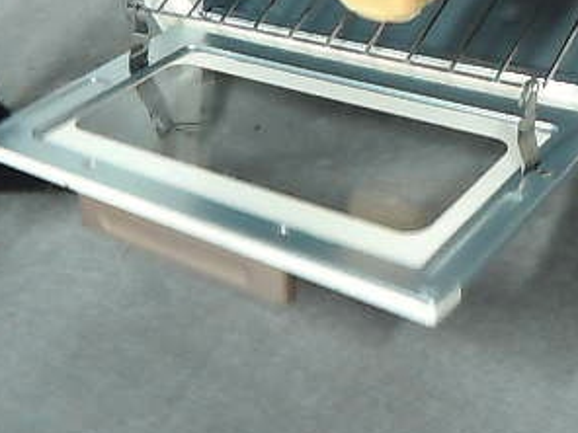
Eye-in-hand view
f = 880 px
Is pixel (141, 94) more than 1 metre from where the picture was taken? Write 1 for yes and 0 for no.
0

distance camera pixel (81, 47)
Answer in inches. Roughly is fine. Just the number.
26

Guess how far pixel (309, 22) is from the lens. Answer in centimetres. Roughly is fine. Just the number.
54

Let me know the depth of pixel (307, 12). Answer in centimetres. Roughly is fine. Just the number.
54

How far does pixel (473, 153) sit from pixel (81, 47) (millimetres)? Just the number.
326

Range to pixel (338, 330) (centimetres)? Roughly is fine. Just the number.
45

